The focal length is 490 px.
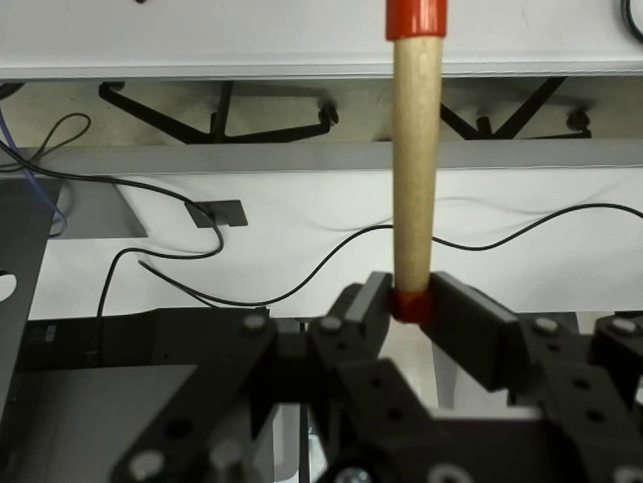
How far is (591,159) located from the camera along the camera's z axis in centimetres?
60.0

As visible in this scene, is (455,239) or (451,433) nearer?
(451,433)

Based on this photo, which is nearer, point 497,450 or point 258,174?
point 497,450

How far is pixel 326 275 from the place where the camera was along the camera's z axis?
2.982ft

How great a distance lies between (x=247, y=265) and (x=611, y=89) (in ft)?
4.401

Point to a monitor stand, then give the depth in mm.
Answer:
[11,255], 567 mm

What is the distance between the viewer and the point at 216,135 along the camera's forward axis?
4.940ft

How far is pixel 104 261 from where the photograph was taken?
0.829 metres

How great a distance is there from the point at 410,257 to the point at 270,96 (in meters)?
1.562

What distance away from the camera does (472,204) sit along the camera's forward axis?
686 millimetres

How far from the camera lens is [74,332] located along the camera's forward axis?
0.643m

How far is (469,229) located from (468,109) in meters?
0.995

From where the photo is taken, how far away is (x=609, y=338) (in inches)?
4.68

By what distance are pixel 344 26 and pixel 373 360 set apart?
363 millimetres

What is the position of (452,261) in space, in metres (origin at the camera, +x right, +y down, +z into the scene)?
(0.228, 0.035, 0.861)

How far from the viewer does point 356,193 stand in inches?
25.29

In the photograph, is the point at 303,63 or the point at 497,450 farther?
the point at 303,63

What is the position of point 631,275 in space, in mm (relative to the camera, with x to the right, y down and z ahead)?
(591, 65, 945)
